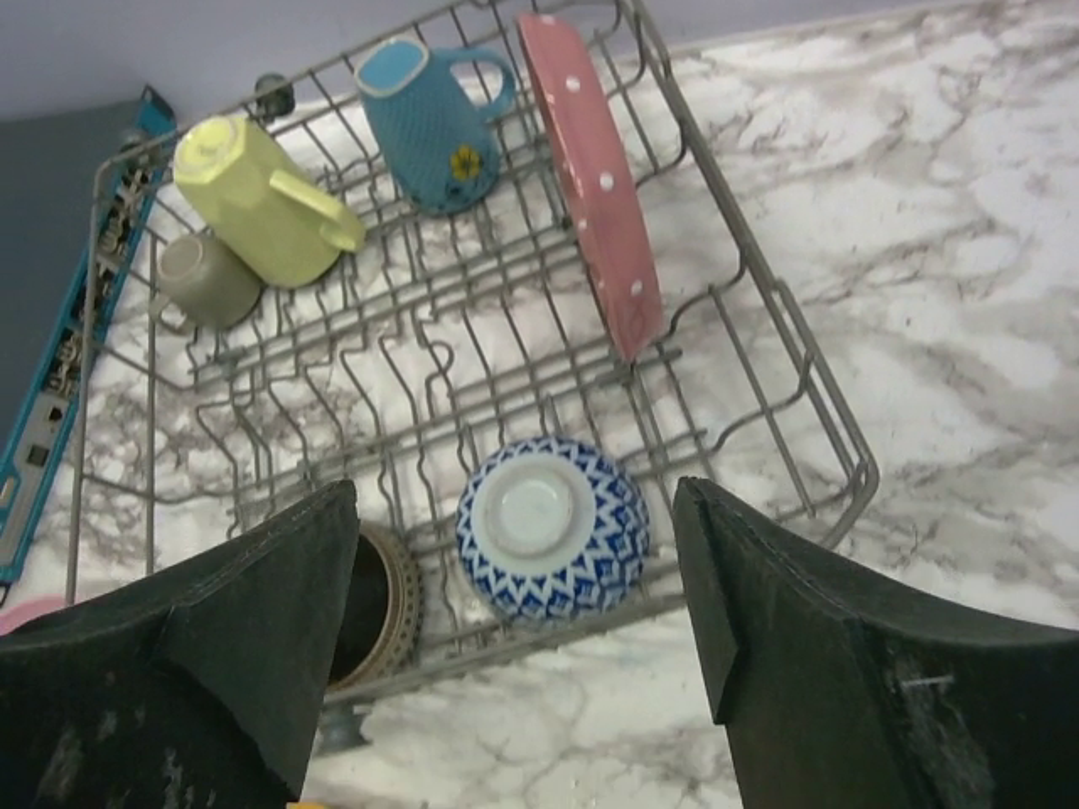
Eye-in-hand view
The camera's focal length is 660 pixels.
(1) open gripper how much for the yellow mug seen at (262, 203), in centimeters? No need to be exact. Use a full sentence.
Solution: A gripper closing on the yellow mug seen at (262, 203) needs an opening of about 8 cm.
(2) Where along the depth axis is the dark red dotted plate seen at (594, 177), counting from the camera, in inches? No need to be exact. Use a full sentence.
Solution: The distance between the lens and the dark red dotted plate seen at (594, 177) is 11 in.
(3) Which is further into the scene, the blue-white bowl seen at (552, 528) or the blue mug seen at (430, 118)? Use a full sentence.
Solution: Of the blue-white bowl seen at (552, 528) and the blue mug seen at (430, 118), the one with the larger depth is the blue mug.
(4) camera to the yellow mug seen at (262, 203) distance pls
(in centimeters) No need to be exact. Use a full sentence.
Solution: The yellow mug seen at (262, 203) has a depth from the camera of 45 cm.
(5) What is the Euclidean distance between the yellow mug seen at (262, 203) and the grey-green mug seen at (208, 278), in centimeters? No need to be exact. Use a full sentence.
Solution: The yellow mug seen at (262, 203) and the grey-green mug seen at (208, 278) sit about 8 cm from each other.
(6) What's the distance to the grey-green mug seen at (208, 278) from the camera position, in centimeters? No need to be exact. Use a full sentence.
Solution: In this image, the depth of the grey-green mug seen at (208, 278) is roughly 49 cm.
